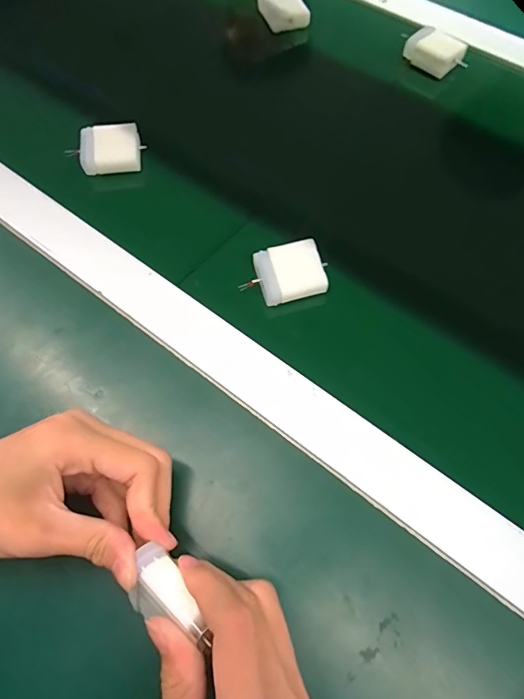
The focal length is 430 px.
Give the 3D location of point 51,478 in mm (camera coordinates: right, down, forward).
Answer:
(-103, 63, 212)

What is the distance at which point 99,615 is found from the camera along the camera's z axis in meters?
0.245

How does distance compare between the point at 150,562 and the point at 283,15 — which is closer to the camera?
the point at 150,562

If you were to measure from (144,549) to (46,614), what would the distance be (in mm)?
86

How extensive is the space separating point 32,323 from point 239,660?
0.874 ft

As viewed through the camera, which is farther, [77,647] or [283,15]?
[283,15]

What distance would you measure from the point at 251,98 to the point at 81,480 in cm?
106.2

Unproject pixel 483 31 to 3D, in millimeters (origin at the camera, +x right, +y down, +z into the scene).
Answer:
(246, -353, 482)

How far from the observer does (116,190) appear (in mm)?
395

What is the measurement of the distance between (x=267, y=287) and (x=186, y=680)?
0.236 m

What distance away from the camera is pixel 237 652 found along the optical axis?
0.169 meters

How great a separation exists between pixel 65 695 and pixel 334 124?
3.526ft

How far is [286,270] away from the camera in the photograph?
32.1 centimetres

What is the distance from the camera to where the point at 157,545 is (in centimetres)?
21.9

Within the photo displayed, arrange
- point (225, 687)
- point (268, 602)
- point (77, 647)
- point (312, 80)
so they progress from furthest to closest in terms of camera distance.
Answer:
point (312, 80) > point (77, 647) > point (268, 602) > point (225, 687)

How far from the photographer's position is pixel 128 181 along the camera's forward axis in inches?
15.42

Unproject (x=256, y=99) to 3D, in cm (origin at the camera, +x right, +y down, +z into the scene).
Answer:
(-1.3, -61.2, 106.2)

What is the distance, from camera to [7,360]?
0.312 m

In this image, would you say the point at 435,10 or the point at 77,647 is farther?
the point at 435,10

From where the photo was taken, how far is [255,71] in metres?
1.008

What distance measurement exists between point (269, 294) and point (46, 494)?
0.630ft

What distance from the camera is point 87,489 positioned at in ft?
0.849

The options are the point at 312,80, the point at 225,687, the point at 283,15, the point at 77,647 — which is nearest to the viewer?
the point at 225,687
